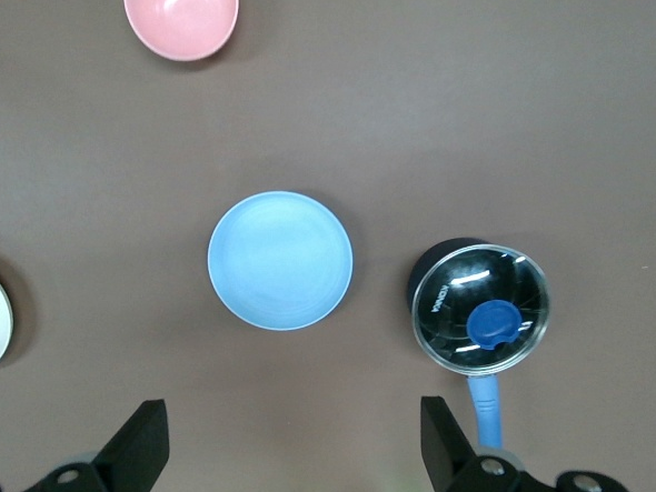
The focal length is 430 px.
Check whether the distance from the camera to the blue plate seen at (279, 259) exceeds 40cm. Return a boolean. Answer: true
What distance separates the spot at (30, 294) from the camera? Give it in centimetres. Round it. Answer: 64cm
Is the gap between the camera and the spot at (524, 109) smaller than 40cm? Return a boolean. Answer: false
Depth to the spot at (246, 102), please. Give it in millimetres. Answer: 573mm
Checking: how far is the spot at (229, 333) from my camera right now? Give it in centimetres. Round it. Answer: 64cm
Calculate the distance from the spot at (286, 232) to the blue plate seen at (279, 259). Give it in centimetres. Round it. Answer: 4cm
